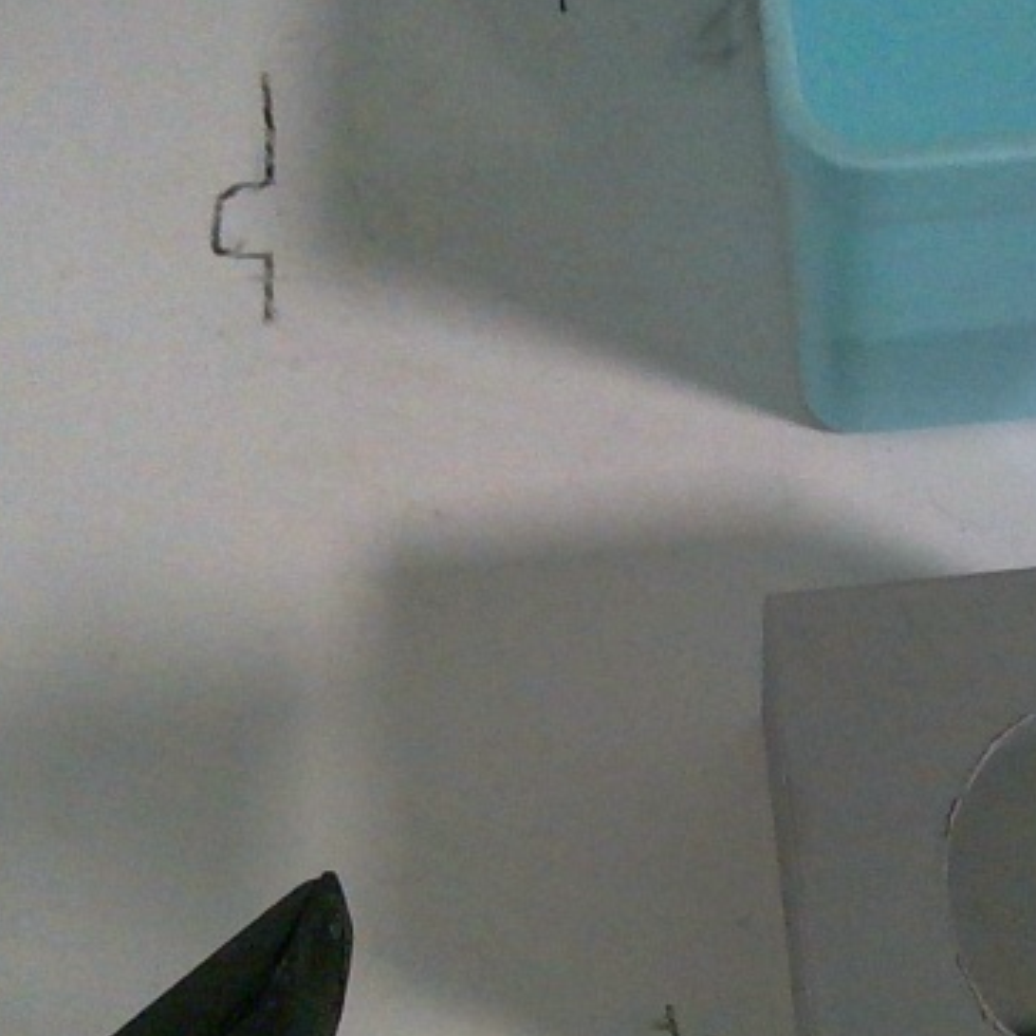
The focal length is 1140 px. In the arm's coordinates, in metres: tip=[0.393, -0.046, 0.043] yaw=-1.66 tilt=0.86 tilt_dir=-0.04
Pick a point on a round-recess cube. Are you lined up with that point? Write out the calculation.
Round-recess cube: at (889, 806)
Going straight down, the gripper lands at: (753, 979)
Gap right in the picture ≈ 0.016 m
Gap up in the picture ≈ 0.017 m
Picture right, in the arm's axes = (cos(yaw), sin(yaw)) = (cos(-1.66), sin(-1.66)) = (-0.089, -0.996)
Picture up, in the arm's axes = (-sin(yaw), cos(yaw)) = (0.996, -0.089)
Move = gap right × picture right + gap up × picture up = 0.016 × (-0.089, -0.996) + 0.017 × (0.996, -0.089) = (0.016, -0.017) m
Goal = tip + move = (0.393, -0.046) + (0.016, -0.017) = (0.409, -0.063) m
Distance to move = √(0.016² + (-0.017)²) = 0.023 m
Lined up (within 0.02 m)? 0.023 ≥ 0.02, so no
